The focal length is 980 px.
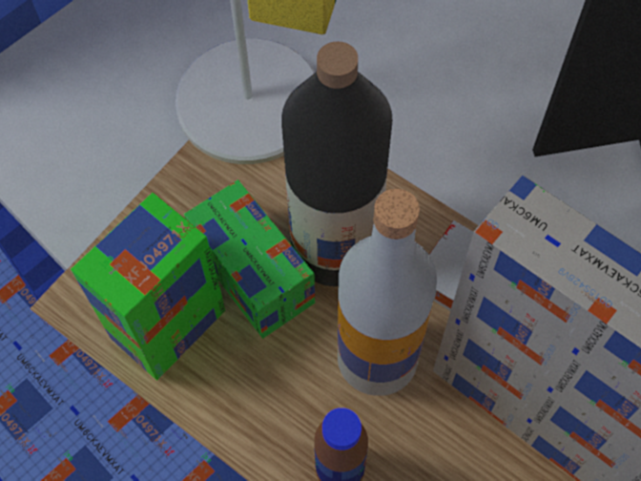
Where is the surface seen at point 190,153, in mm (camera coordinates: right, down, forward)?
(-138, -92, 1034)

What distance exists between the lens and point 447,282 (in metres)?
0.936

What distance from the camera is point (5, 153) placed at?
1.038m

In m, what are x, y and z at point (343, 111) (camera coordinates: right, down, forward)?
(0.017, -0.096, 0.729)

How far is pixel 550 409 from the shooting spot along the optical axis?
2.627 ft

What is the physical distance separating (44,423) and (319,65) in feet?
3.539

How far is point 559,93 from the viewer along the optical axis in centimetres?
79.0

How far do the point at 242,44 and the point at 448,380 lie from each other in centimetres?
37.9

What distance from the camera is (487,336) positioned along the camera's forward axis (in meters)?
0.777

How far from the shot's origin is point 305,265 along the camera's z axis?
89.6 cm

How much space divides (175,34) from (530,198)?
1.860 ft

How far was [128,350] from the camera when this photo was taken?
91.2 cm

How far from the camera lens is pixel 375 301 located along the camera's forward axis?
29.04 inches

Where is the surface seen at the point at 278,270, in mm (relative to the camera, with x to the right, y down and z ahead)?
(-39, 27, 894)

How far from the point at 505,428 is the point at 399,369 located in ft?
0.407

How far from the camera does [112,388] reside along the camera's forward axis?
5.291 ft

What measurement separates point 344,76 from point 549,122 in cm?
21.6
